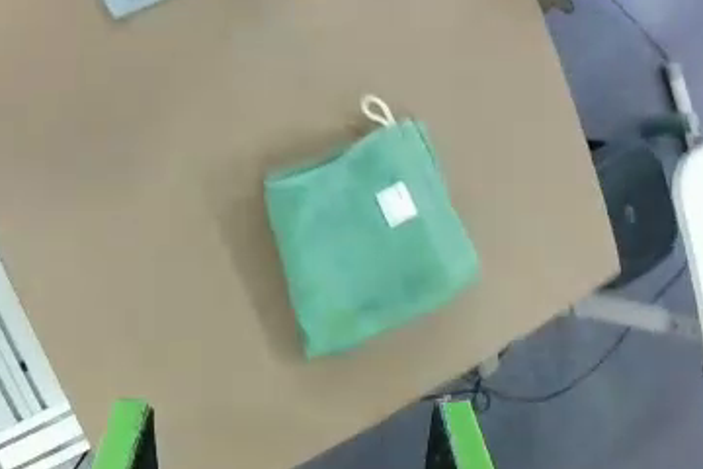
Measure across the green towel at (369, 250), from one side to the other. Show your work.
Physical span ~ 16.0 cm
Edge pixels: (332, 159), (399, 323)
Apparent span = sqrt((399 - 332)**2 + (323 - 159)**2) = 177 px
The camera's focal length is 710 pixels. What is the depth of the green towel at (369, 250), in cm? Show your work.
Distance = focal length * physical span / apparent span = 710 * 16.0 / 177 = 64.2 cm
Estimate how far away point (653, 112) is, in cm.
195.8
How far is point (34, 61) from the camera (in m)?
0.552
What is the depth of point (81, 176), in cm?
56.9
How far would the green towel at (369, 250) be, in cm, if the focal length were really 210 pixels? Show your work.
Distance = focal length * physical span / apparent span = 210 * 16.0 / 177 = 19.0 cm
